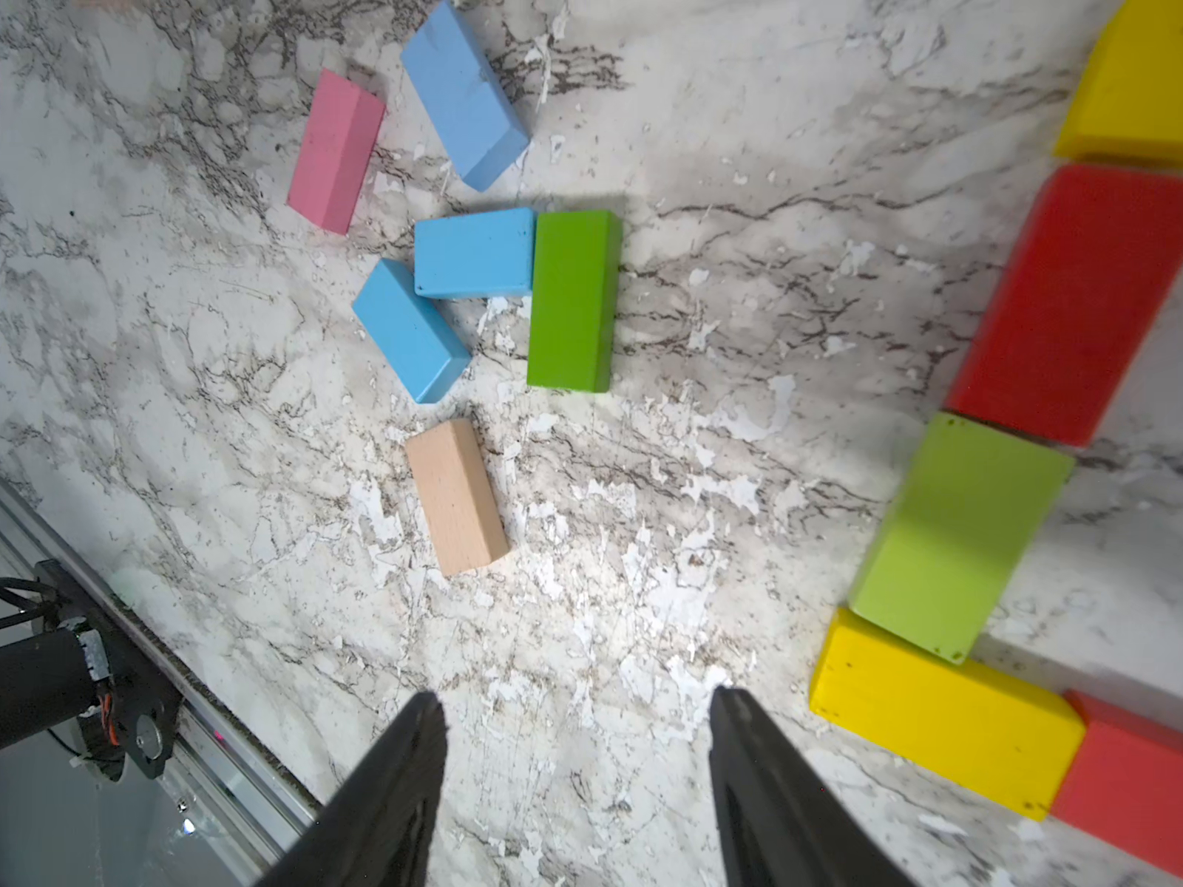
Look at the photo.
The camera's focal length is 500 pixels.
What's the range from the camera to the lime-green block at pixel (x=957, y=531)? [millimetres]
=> ~138mm
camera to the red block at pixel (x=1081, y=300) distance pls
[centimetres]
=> ~12.3cm
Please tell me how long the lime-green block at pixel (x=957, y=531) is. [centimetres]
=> ~6.0cm
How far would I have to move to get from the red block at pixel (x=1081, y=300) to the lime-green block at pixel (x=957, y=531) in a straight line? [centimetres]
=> ~6.1cm
